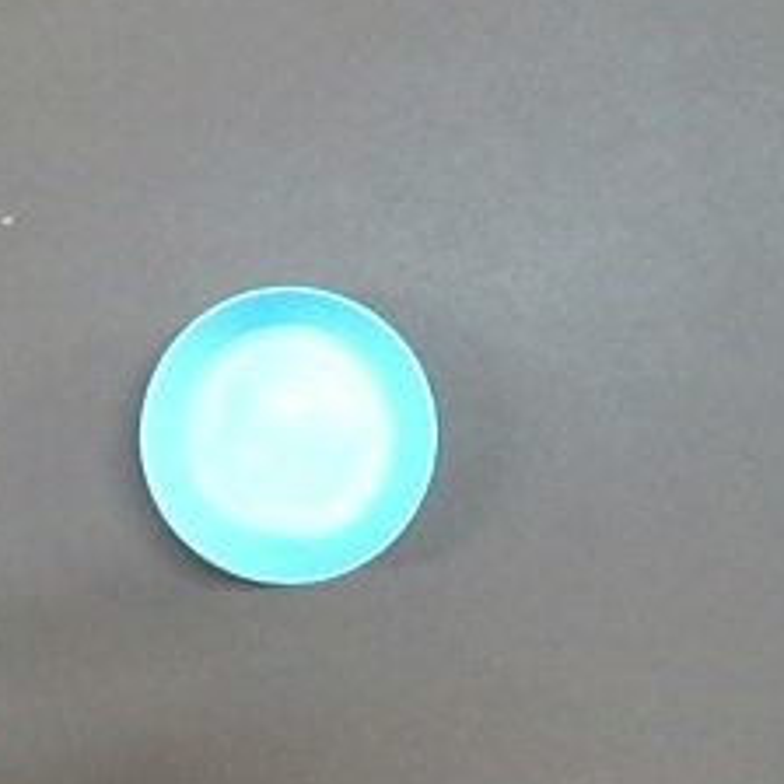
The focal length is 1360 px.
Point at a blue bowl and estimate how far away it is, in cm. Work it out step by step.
Pixel: (288, 439)
Endpoints: (138, 437), (439, 437)
Size in pixels = 439 - 138 = 301 px
Real size: about 12.6 cm
Depth = focal length * real size / size in pixels = 1360 * 12.6 / 301 = 56.9 cm
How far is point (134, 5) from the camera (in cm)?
57.2
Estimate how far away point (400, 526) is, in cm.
56.8
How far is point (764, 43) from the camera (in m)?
0.567
